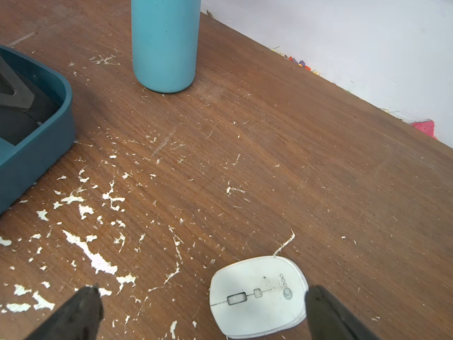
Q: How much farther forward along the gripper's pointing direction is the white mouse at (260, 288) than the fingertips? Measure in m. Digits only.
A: 0.087
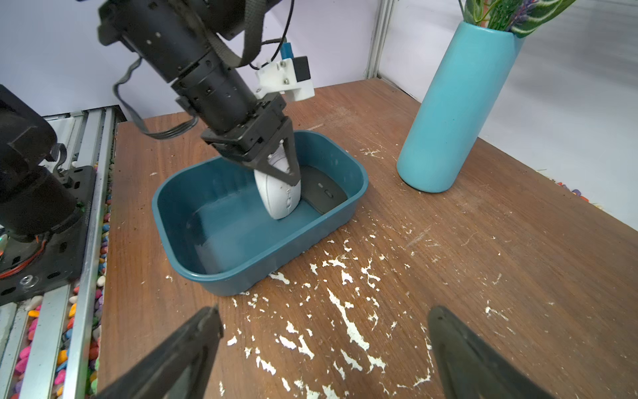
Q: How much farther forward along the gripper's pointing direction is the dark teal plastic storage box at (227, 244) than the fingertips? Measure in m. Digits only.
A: 0.165
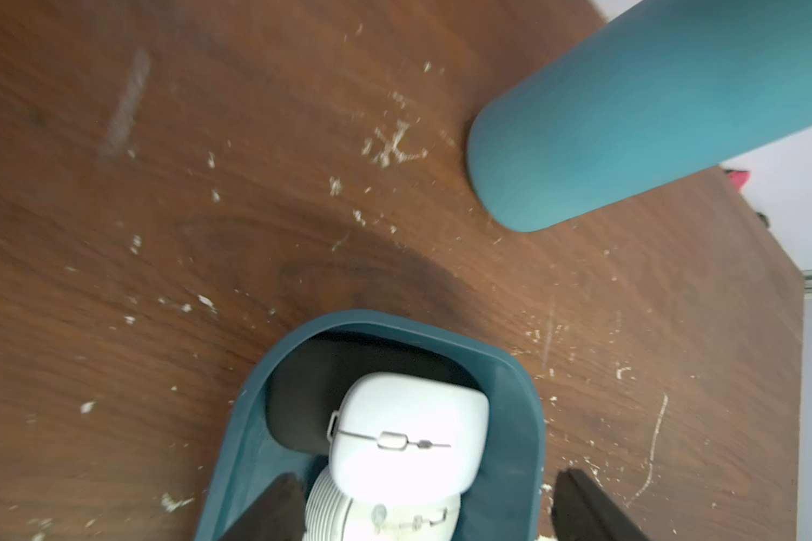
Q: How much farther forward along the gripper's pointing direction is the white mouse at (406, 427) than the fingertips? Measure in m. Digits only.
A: 0.061
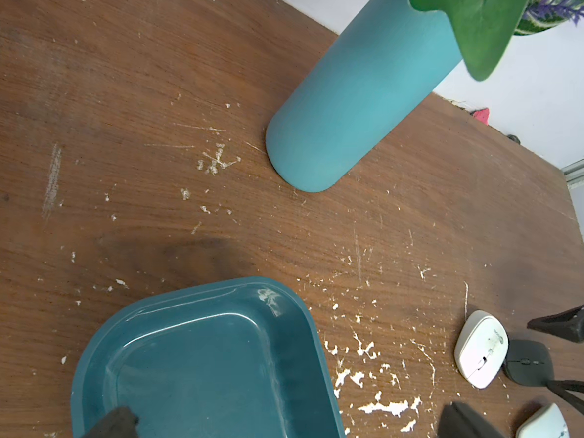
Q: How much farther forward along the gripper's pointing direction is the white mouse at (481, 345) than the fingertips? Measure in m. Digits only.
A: 0.245
